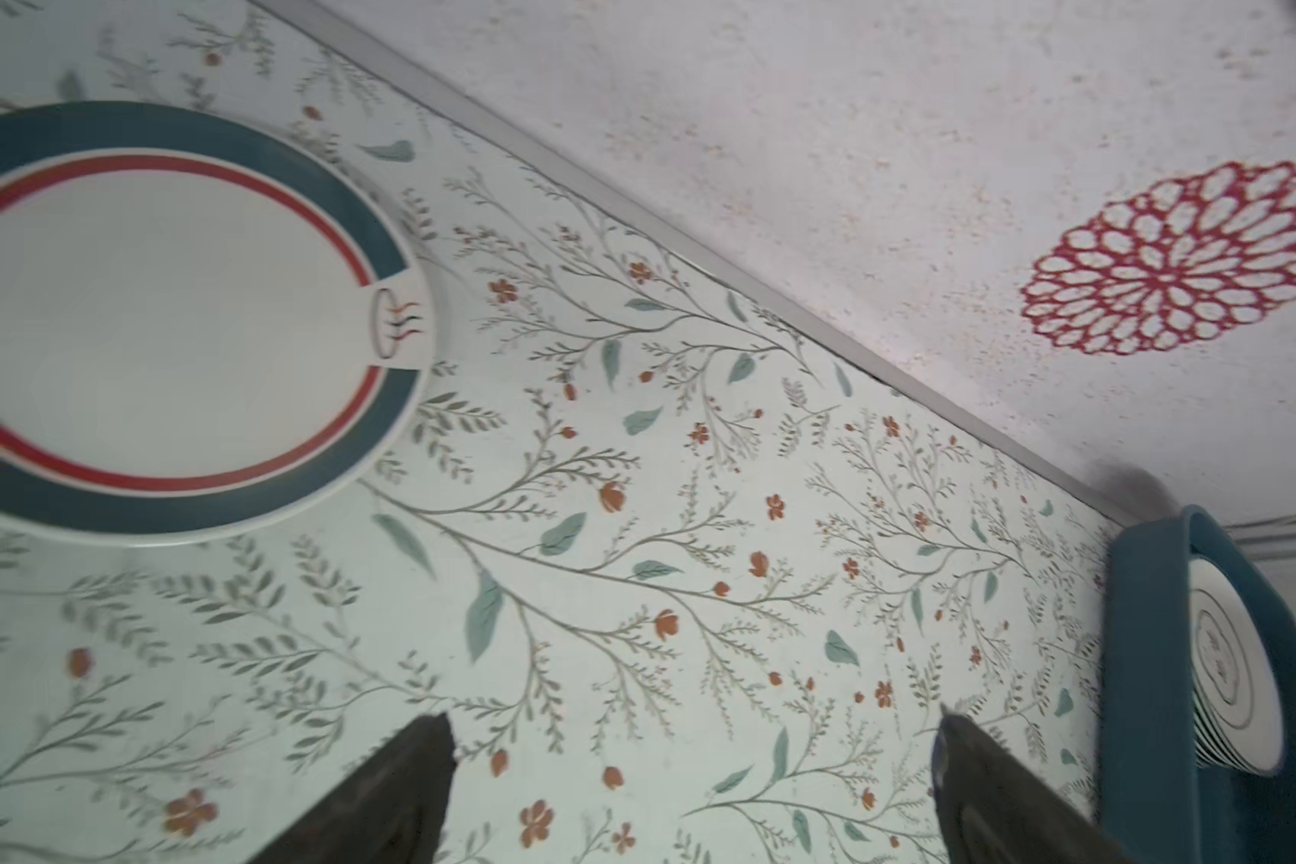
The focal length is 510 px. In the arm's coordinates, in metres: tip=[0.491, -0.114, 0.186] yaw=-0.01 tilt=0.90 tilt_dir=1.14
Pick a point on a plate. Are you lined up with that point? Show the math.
Plate: at (216, 306)
Spot straight below the gripper: (512, 682)
Gap right in the image: about -0.142 m
Gap up in the image: about 0.150 m
Image right, in the arm's axes = (cos(yaw), sin(yaw)) = (cos(-0.01), sin(-0.01)) = (1.000, -0.010)
Image up, in the arm's axes = (-sin(yaw), cos(yaw)) = (0.010, 1.000)
Move = gap right * image right + gap up * image up = -0.142 * (1.000, -0.010) + 0.150 * (0.010, 1.000) = (-0.140, 0.151) m
Goal = tip + move = (0.491, -0.114) + (-0.140, 0.151) = (0.351, 0.037) m
Distance to move = sqrt((-0.140)^2 + 0.151^2) = 0.206 m
Lined up (within 0.02 m)? 0.206 >= 0.02, so no
